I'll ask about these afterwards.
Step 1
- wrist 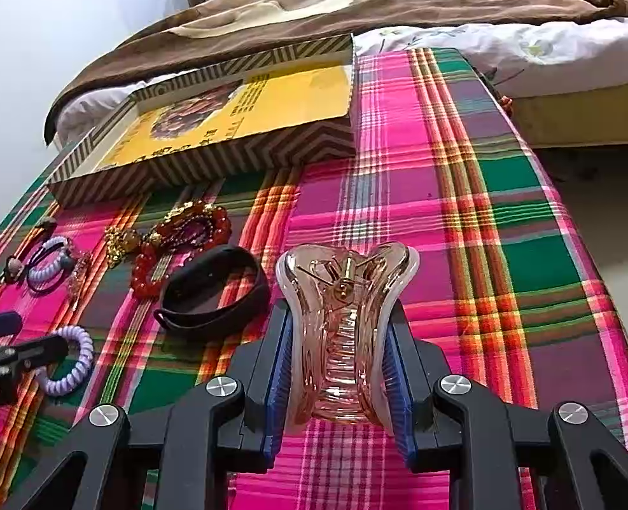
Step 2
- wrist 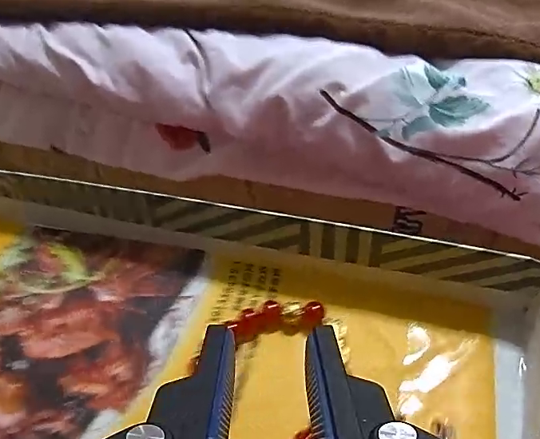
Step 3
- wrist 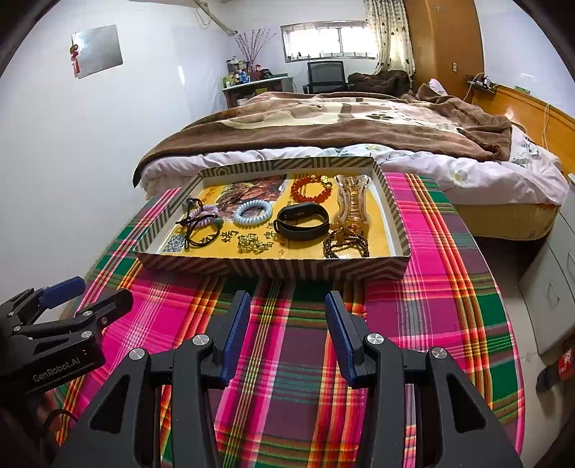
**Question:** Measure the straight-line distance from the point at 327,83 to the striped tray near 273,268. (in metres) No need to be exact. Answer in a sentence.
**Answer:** From the point at 327,83 to the striped tray near 273,268 it is 2.70 m.

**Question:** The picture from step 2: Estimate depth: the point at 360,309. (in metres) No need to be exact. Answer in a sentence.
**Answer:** Relative to the camera, the point at 360,309 sits at a depth of 0.20 m.

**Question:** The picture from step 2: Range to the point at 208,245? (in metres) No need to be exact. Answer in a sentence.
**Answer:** The depth at the point at 208,245 is 0.22 m.

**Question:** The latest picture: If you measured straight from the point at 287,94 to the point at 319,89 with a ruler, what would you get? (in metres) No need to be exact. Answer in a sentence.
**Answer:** The segment joining the point at 287,94 and the point at 319,89 has a length of 0.87 m.

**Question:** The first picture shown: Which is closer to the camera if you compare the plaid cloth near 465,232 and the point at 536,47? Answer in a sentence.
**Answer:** Of the plaid cloth near 465,232 and the point at 536,47, nearest the camera position is the plaid cloth near 465,232.

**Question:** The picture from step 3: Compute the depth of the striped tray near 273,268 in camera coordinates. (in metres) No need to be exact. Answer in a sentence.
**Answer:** Looking through the camera, the striped tray near 273,268 is about 0.21 m away.

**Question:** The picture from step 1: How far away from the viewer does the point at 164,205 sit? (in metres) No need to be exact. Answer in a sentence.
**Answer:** In camera coordinates, the point at 164,205 has a depth of 0.31 m.

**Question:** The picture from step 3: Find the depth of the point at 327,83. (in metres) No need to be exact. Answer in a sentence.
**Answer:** The depth of the point at 327,83 is 2.09 m.

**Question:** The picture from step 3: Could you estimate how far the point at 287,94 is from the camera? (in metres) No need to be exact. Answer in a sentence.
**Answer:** The distance between the lens and the point at 287,94 is 1.58 m.

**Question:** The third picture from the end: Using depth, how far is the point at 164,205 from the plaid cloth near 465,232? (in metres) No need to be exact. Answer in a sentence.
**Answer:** A string stretched from the point at 164,205 to the plaid cloth near 465,232 would measure 0.24 m.

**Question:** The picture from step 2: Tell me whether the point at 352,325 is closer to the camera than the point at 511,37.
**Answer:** Yes

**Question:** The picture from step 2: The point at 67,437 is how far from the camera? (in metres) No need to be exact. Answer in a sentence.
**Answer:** The point at 67,437 has a depth from the camera of 0.17 m.

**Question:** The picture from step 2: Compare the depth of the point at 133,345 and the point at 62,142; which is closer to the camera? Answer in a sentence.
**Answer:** Measured from the camera, the closer of the point at 133,345 and the point at 62,142 is the point at 133,345.

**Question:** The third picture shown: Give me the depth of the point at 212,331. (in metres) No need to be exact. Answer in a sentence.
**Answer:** The camera is separated from the point at 212,331 by 0.08 m.

